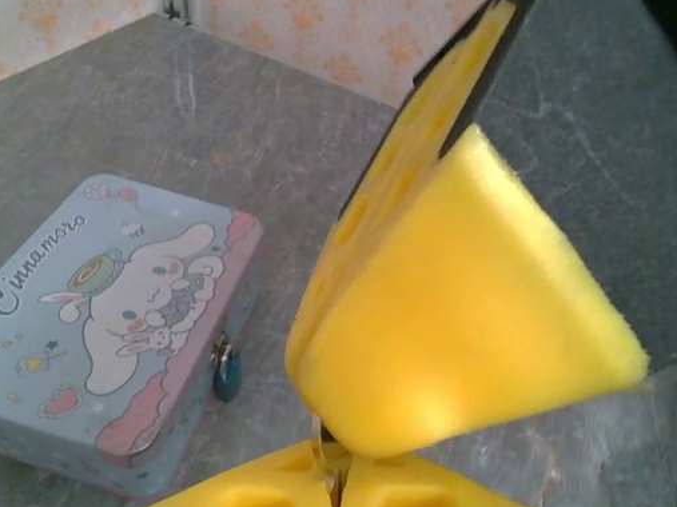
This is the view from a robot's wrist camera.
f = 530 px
camera range to the spot at (258,355) (millimeters) ... 365
shallower of the spot at (10,484) and the spot at (142,140) ... spot at (10,484)
depth of the spot at (379,340) (millimeters) ... 62
